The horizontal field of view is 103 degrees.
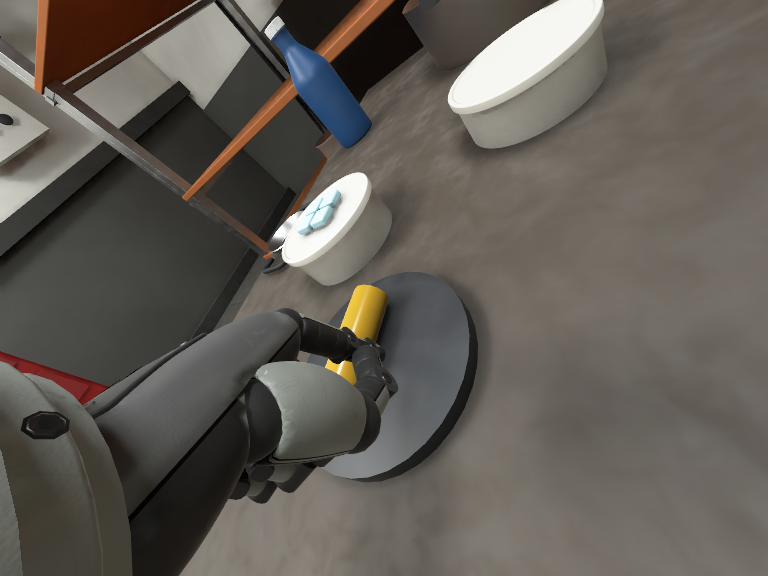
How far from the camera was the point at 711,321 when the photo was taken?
0.15 meters

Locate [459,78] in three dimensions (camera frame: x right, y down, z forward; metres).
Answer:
(0.093, -0.258, 0.379)

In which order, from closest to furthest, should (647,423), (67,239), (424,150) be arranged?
(647,423) → (424,150) → (67,239)

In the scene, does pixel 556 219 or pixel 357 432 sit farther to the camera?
pixel 556 219

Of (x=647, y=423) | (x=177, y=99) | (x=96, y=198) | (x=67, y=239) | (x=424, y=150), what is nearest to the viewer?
(x=647, y=423)

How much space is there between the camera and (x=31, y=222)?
6.846ft

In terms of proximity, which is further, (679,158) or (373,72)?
(373,72)

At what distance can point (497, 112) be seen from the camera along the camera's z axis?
0.31m

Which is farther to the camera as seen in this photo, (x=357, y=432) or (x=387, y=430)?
(x=387, y=430)

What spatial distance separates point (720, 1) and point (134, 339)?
323.4cm

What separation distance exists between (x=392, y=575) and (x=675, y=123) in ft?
1.17

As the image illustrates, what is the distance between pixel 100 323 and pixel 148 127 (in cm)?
171.8

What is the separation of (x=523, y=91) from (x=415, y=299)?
0.712 ft

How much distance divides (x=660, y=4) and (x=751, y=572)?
467mm

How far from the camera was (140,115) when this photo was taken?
2.67 m

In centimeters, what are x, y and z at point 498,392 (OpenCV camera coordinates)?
(7.3, 6.6, 19.5)

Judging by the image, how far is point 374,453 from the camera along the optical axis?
0.21 meters

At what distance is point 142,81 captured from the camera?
9.122 feet

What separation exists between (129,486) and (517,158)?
0.36 meters

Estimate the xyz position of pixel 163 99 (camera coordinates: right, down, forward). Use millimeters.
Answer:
(-2022, -1729, 2825)

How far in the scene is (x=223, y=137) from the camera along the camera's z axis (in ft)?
10.75

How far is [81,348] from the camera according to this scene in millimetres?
2225

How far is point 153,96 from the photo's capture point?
9.282 ft
